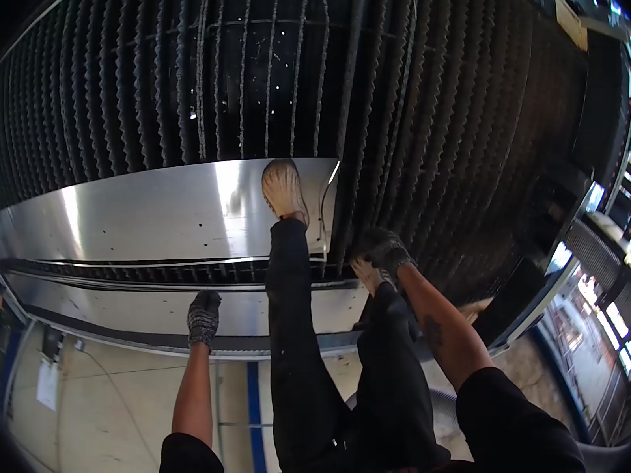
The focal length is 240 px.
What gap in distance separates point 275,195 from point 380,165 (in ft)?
1.300

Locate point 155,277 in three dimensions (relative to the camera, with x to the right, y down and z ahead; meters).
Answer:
(-0.794, 0.205, 1.008)

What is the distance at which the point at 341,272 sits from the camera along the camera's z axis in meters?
1.145

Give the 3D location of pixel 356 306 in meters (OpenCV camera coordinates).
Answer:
(0.219, 0.371, 1.247)

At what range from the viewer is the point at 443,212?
101.1 centimetres

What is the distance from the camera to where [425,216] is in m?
1.001

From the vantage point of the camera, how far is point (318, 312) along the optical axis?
1314 millimetres

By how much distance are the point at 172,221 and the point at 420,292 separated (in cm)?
86.3

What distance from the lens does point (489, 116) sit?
72.0 cm

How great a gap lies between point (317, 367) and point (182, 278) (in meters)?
0.865

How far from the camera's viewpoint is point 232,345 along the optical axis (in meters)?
1.549

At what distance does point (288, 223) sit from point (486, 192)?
99.4 centimetres

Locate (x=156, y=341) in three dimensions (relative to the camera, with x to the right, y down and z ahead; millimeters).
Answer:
(-1163, 766, 1375)

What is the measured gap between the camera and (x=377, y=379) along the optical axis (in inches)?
16.74

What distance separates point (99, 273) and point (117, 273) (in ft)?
0.503

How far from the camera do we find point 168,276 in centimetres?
100.4

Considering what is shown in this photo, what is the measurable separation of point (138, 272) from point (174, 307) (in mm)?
260

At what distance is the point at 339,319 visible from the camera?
4.349 ft
